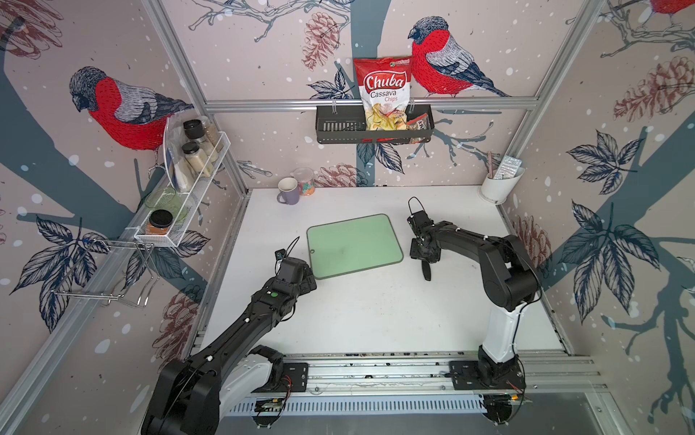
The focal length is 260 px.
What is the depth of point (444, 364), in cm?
77.5
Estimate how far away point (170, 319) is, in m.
0.799
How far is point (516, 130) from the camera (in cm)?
104.6
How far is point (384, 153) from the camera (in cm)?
116.8
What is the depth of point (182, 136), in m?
0.758
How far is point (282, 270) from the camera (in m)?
0.667
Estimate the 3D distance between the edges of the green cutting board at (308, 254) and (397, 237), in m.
0.356
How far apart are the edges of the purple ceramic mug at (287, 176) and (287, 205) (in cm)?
12.5
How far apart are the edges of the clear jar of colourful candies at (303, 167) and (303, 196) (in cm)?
13.0
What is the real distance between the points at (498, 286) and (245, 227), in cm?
95.4
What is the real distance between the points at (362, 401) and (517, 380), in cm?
43.4
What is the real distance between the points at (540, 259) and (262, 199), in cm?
115.7
